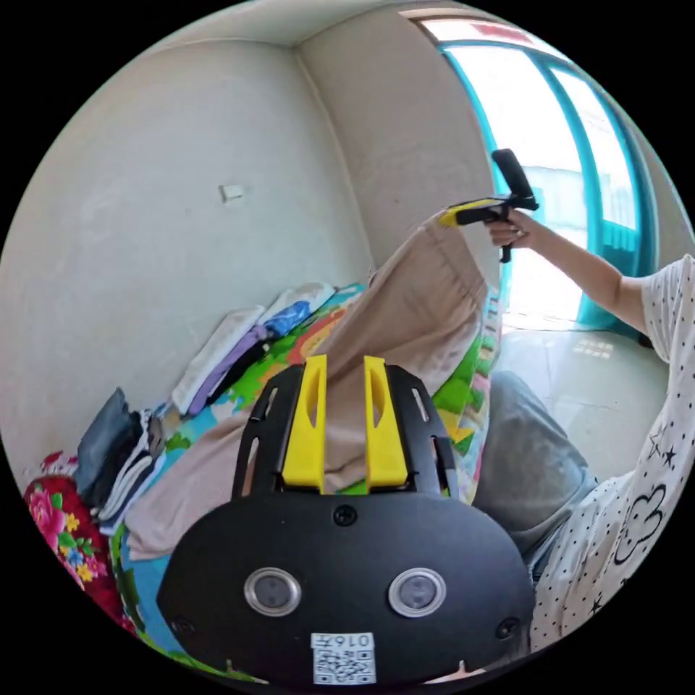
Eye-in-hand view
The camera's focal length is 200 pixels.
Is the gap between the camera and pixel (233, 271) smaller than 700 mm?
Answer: No
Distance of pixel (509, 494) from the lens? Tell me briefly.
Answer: About 287 mm.
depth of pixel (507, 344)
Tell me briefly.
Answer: 1255 mm from the camera.
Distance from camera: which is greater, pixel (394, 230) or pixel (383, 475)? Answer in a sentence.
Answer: Pixel (394, 230) lies farther out.
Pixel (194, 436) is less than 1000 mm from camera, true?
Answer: Yes
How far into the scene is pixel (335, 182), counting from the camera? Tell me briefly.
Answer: Roughly 1380 mm.
